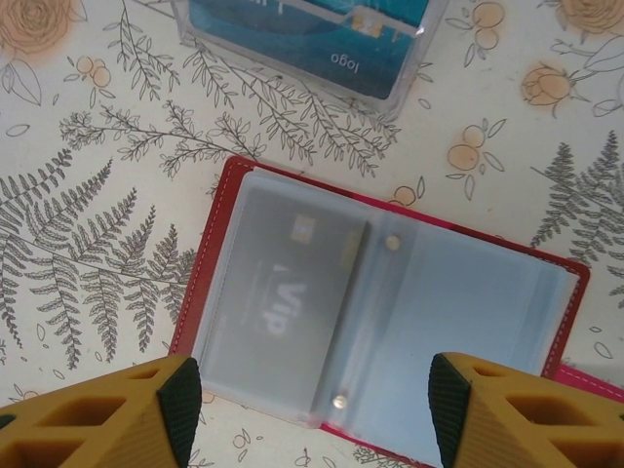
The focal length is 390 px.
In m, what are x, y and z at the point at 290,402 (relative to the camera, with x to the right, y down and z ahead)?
(-0.010, 0.074, 0.167)

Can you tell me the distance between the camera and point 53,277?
186 millimetres

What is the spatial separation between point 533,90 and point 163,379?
0.572 feet

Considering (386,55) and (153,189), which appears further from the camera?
(153,189)

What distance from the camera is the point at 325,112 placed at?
0.171m

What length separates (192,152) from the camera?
177mm

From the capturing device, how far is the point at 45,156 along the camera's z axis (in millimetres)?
185

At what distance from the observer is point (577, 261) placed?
0.525ft

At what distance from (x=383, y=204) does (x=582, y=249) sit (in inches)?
3.34

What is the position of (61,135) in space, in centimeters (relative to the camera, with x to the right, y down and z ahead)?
(-12.2, -4.8, 18.4)

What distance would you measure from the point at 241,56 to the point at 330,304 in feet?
0.387

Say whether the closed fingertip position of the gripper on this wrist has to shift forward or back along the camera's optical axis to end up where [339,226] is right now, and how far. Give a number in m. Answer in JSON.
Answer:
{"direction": "forward", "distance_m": 0.067}

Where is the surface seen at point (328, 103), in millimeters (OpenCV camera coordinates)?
(7, -58, 171)

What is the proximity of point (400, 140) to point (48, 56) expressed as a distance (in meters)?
0.173

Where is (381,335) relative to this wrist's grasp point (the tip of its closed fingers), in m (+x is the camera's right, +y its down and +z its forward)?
(0.029, 0.009, 0.069)

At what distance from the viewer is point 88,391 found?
0.235 feet

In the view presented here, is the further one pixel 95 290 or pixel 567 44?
pixel 95 290

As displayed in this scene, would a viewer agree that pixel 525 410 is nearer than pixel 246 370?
Yes

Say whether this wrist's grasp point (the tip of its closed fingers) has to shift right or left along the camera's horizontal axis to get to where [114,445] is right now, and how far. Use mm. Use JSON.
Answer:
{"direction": "left", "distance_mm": 30}

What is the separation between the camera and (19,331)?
188mm

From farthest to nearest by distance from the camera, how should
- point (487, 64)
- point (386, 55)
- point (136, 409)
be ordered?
point (487, 64) → point (386, 55) → point (136, 409)

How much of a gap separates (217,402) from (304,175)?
0.371ft

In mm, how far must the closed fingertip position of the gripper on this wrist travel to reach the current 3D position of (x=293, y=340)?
73

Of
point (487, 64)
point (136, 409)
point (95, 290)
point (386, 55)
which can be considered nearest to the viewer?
point (136, 409)

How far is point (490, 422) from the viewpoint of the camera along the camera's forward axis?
6.4 centimetres

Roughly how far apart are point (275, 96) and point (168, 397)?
0.447 feet

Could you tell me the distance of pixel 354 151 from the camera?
170mm
